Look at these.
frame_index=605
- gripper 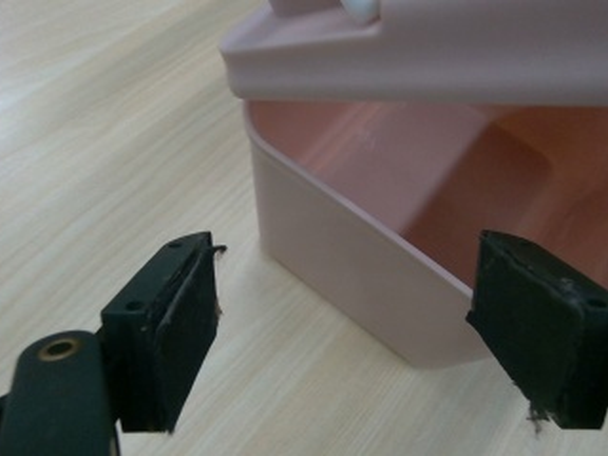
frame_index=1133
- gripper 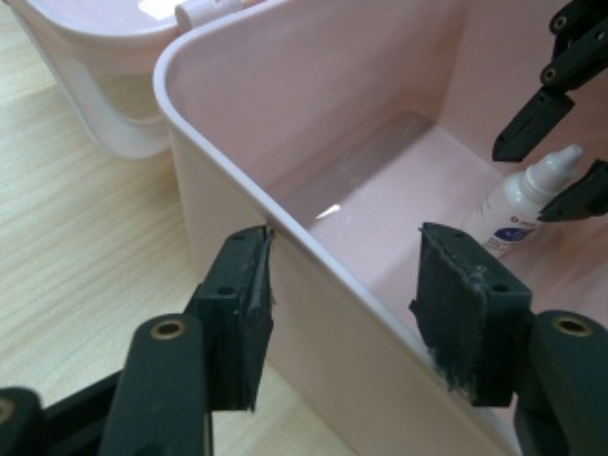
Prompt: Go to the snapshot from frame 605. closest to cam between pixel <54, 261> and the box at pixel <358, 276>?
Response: The box at pixel <358, 276>

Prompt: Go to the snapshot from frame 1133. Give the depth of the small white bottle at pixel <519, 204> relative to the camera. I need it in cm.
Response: 20.8 centimetres

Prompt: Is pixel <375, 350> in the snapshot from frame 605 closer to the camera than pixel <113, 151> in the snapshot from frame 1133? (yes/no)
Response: No

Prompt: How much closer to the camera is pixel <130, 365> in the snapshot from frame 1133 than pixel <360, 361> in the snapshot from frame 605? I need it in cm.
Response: 19.0 centimetres

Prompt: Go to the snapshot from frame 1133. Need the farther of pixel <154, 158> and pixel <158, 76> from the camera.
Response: Pixel <154, 158>

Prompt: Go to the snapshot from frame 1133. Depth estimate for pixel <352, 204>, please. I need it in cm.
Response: 25.3 centimetres

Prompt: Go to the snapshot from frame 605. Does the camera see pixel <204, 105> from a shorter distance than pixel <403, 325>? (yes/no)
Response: No

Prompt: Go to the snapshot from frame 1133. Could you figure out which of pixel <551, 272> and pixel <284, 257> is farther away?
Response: Pixel <551, 272>

